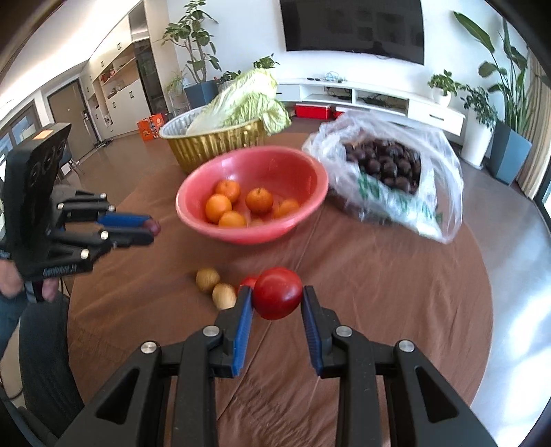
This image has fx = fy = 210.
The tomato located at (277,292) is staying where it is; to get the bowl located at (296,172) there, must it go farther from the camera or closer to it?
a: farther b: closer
b
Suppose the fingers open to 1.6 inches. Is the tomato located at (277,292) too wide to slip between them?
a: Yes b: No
b
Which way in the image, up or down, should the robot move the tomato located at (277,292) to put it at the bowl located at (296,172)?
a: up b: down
a
